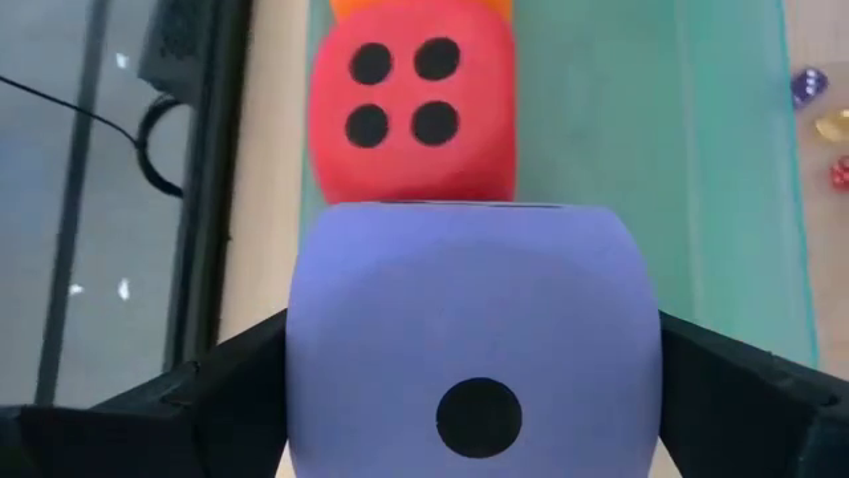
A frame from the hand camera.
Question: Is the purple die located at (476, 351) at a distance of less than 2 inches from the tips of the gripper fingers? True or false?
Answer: true

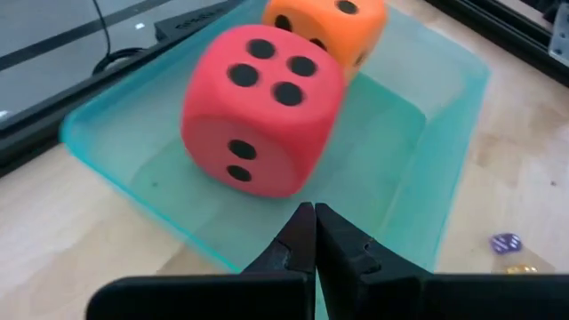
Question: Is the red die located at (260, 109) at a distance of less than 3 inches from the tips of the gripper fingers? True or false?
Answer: true

